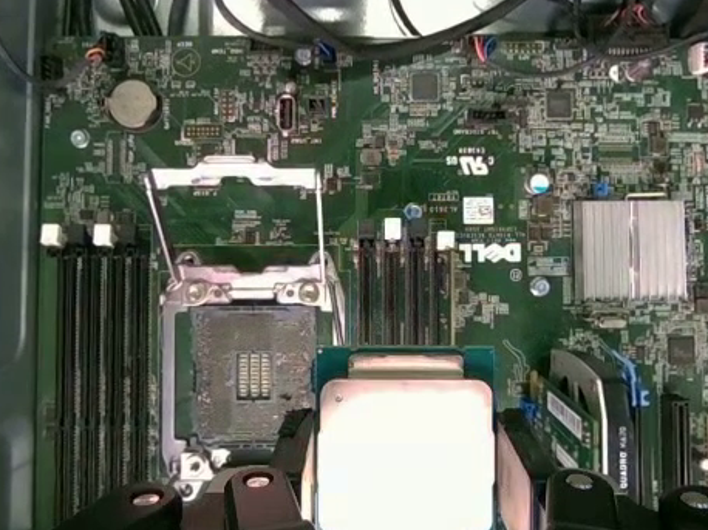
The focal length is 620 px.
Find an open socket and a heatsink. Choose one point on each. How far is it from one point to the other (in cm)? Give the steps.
Open socket: pixel (246, 374), depth ~ 25.5 cm
Heatsink: pixel (631, 249), depth ~ 25.6 cm
Gap in the image plane ~ 16.9 cm
Depth gap = 25.6 - 25.5 = 0.1 cm
Straight-line distance = sqrt(gap in the image plane**2 + depth gap**2) = sqrt(16.9**2 + 0.1**2) = 16.9 cm
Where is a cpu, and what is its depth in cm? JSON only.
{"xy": [402, 441], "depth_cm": 14.7}
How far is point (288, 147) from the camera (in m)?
0.262
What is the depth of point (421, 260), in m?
0.256
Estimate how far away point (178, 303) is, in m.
0.255
